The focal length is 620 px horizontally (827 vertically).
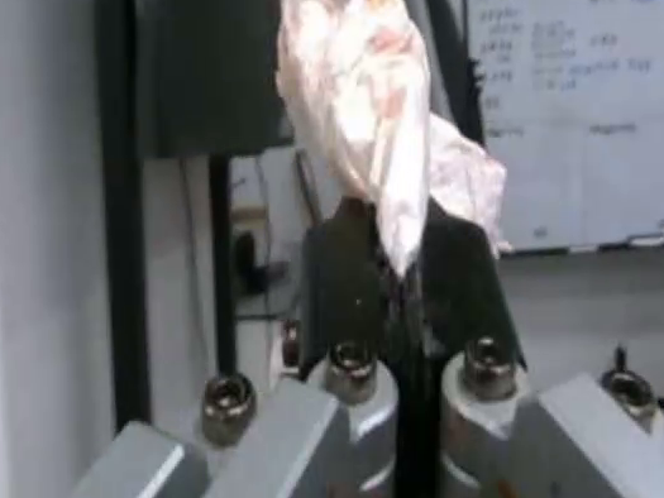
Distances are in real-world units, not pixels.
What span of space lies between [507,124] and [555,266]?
0.559m

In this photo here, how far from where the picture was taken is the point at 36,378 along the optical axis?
74.8 centimetres

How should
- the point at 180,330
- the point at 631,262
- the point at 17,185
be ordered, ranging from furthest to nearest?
the point at 631,262 → the point at 180,330 → the point at 17,185

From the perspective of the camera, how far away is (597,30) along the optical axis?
2.449 meters

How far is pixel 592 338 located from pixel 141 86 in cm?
251.7

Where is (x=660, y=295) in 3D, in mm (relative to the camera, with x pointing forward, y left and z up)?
(2725, -1446, -148)

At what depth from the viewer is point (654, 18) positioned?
2.430m

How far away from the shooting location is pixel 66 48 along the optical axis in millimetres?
802

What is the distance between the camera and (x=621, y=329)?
2.755 meters

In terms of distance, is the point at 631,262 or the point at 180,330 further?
the point at 631,262

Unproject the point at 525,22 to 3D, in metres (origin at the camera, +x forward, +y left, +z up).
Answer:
(2.462, -0.782, 0.694)

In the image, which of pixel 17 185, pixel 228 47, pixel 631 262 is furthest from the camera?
pixel 631 262

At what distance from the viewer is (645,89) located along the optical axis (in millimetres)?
2465

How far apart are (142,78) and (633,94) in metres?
2.297

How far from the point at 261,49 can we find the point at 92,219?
0.386 meters

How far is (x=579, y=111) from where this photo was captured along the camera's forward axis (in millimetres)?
2493

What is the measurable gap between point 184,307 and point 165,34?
686 millimetres

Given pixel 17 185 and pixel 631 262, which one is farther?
pixel 631 262

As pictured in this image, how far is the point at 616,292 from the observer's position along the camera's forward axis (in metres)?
2.737

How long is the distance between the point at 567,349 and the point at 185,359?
201.3cm

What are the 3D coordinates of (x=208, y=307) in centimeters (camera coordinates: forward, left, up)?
(147.4, 29.6, -10.1)

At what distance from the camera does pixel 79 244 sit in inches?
32.87
